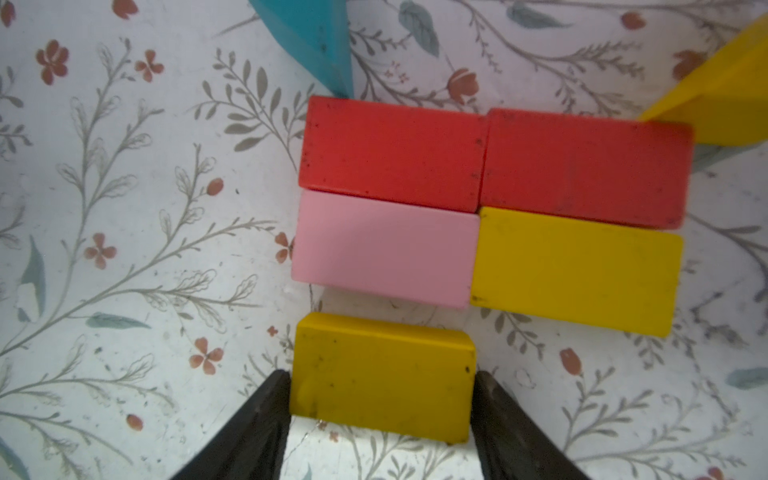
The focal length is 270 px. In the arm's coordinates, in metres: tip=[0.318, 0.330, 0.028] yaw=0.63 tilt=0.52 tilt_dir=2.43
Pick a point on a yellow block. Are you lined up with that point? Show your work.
Yellow block: pixel (380, 375)
Spot straight below the gripper: (382, 389)
Offset right in the image ≈ 0.000 m
Offset up in the image ≈ 0.007 m
Image right, in the arm's axes = (cos(yaw), sin(yaw)) = (cos(0.63), sin(0.63)) = (0.808, 0.589)
Image up, in the arm's axes = (-sin(yaw), cos(yaw)) = (-0.589, 0.808)
Move = offset right × image right + offset up × image up = 0.000 × (0.808, 0.589) + 0.007 × (-0.589, 0.808) = (-0.004, 0.006) m
Target = tip + move = (0.318, 0.330) + (-0.004, 0.006) = (0.314, 0.336) m
Length of the move = √((-0.004)² + 0.006²) = 0.007 m
Lined up (within 0.02 m)? 0.007 < 0.02, so yes
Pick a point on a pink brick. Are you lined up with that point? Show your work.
Pink brick: pixel (388, 249)
Spot straight below the gripper: (382, 389)
Offset right in the image ≈ 0.003 m
Offset up in the image ≈ 0.046 m
Image right, in the arm's axes = (cos(yaw), sin(yaw)) = (cos(0.63), sin(0.63)) = (0.808, 0.589)
Image up, in the arm's axes = (-sin(yaw), cos(yaw)) = (-0.589, 0.808)
Move = offset right × image right + offset up × image up = 0.003 × (0.808, 0.589) + 0.046 × (-0.589, 0.808) = (-0.025, 0.039) m
Target = tip + move = (0.318, 0.330) + (-0.025, 0.039) = (0.293, 0.369) m
Length of the move = √((-0.025)² + 0.039²) = 0.046 m
Lined up (within 0.02 m)? 0.046 ≥ 0.02, so no
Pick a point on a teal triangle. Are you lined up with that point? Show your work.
Teal triangle: pixel (308, 27)
Spot straight below the gripper: (382, 389)
Offset right in the image ≈ -0.019 m
Offset up in the image ≈ 0.105 m
Image right, in the arm's axes = (cos(yaw), sin(yaw)) = (cos(0.63), sin(0.63)) = (0.808, 0.589)
Image up, in the arm's axes = (-sin(yaw), cos(yaw)) = (-0.589, 0.808)
Move = offset right × image right + offset up × image up = -0.019 × (0.808, 0.589) + 0.105 × (-0.589, 0.808) = (-0.077, 0.074) m
Target = tip + move = (0.318, 0.330) + (-0.077, 0.074) = (0.241, 0.404) m
Length of the move = √((-0.077)² + 0.074²) = 0.107 m
Lined up (within 0.02 m)? 0.107 ≥ 0.02, so no
